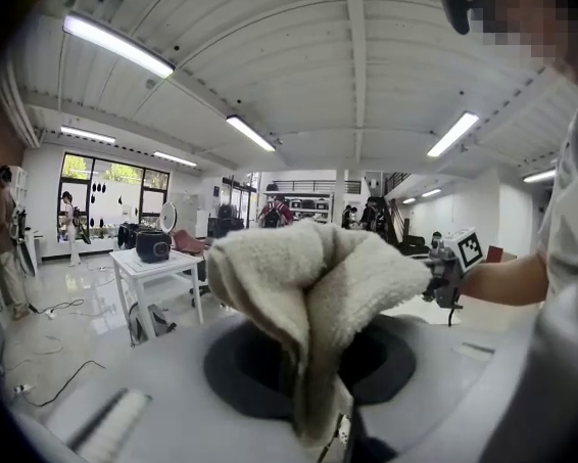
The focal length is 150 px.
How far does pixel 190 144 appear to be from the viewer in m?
3.204

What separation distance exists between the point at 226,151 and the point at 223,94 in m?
2.210

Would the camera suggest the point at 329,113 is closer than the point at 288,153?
Yes

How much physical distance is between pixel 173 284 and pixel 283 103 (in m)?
2.617

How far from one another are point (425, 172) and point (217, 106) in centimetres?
450.3

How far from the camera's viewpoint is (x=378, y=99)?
4.778ft

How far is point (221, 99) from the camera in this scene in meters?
1.766

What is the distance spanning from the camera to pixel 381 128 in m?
2.020

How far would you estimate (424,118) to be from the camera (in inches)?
57.83

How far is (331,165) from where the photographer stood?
3.688 m

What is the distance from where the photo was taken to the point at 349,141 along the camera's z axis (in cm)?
275.5

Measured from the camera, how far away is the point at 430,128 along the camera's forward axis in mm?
1620

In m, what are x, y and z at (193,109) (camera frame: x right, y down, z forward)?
(-1.609, -1.980, 1.933)

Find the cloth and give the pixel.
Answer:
[314, 283]

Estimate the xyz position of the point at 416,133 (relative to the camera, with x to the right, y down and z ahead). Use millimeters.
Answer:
(2144, -1695, 1854)

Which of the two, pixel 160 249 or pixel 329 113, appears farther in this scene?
pixel 329 113

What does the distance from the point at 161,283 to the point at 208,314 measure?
0.776 metres

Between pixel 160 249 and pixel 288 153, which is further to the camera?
pixel 288 153
